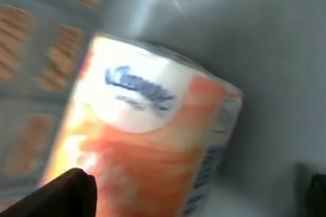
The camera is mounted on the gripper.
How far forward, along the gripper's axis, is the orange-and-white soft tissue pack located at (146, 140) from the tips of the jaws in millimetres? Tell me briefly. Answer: 6 mm.
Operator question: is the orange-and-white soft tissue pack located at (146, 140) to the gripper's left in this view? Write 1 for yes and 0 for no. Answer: 1
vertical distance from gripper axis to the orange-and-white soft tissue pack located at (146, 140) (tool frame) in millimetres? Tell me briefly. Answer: 13 mm up in the tool frame.
